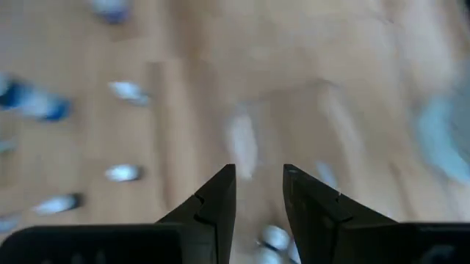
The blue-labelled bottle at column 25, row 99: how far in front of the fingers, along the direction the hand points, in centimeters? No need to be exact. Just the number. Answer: 15
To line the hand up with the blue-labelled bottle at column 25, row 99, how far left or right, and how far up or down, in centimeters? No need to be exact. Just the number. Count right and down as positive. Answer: -24, 0
